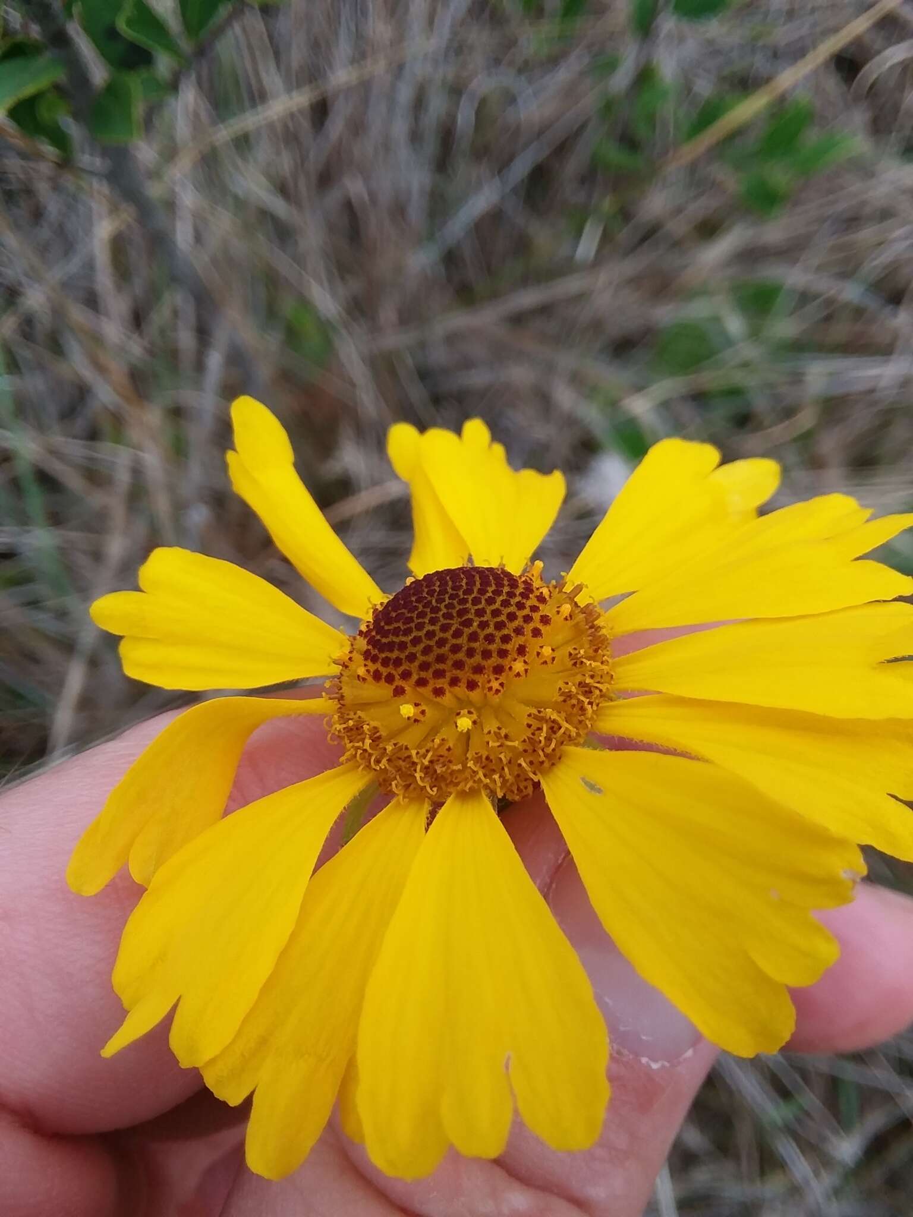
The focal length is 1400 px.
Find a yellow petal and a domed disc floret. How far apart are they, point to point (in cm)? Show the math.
Yellow petal: at (474, 1010), depth ≈ 7.2 cm
Domed disc floret: at (470, 681), depth ≈ 8.3 cm
Offset in the image plane ≈ 1.6 cm
Depth offset = 8.3 - 7.2 = 1.1 cm
Straight-line distance = √(offset in the image plane² + depth offset²) = √(1.6² + 1.1²) = 1.9 cm
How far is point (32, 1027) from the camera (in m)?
0.093
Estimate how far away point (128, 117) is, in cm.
10.4
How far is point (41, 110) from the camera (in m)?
0.104
